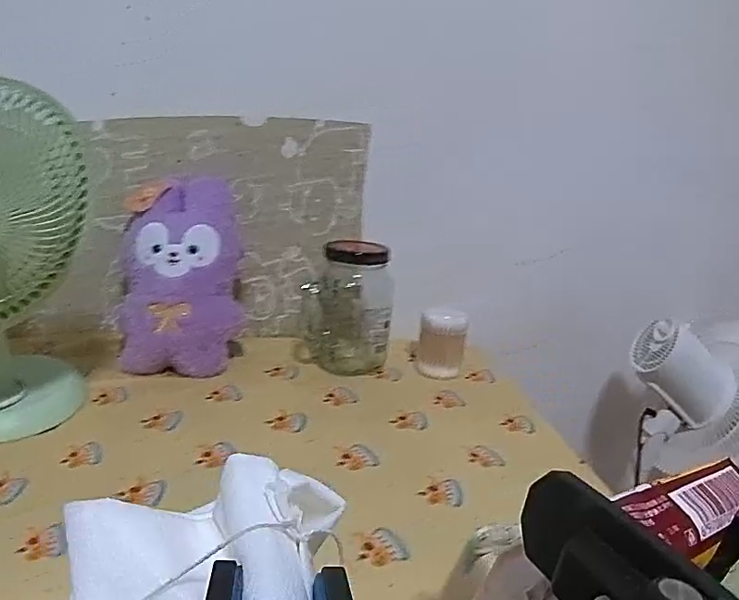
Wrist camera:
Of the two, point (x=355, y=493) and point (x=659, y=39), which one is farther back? point (x=659, y=39)
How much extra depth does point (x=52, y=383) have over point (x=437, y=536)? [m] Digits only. 0.123
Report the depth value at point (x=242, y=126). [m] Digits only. 0.649
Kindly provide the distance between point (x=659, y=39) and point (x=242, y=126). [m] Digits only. 0.647
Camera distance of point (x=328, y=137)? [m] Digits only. 0.680
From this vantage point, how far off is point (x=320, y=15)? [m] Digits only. 0.632
